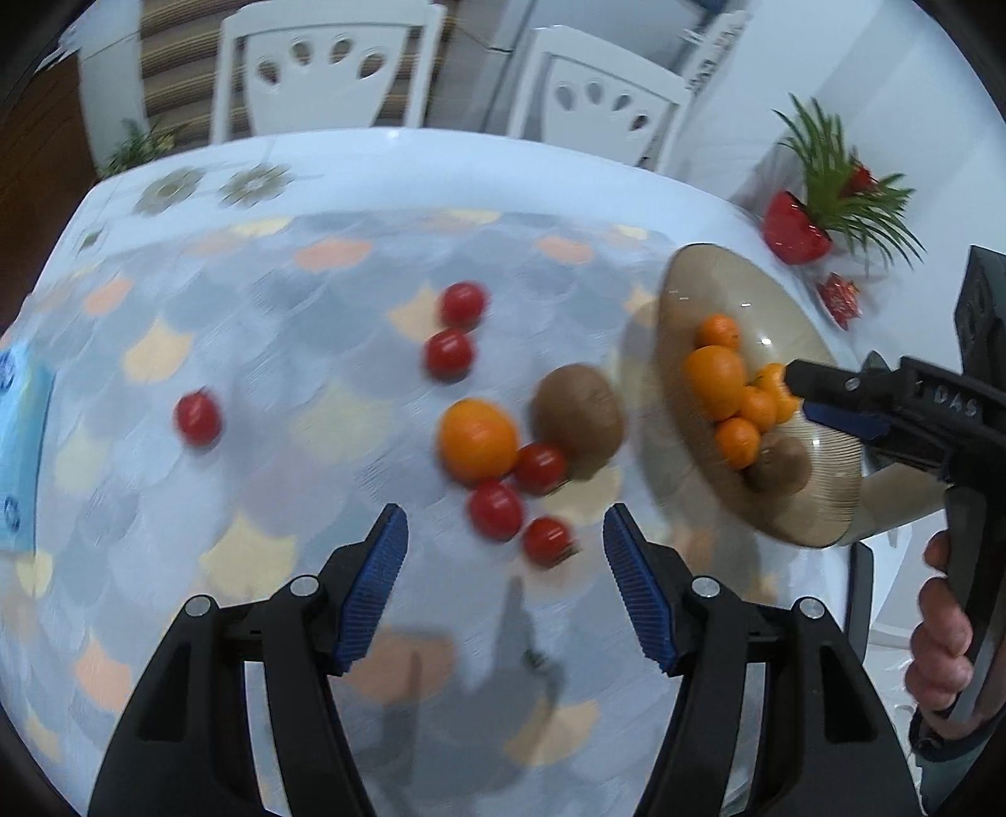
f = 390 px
Ignore everything else; how wide is the round red tomato at (494, 506)? No need to be exact.
about 3 cm
Please report the distance between the lens and the bowl at (707, 279). No need to be exact.
about 31 cm
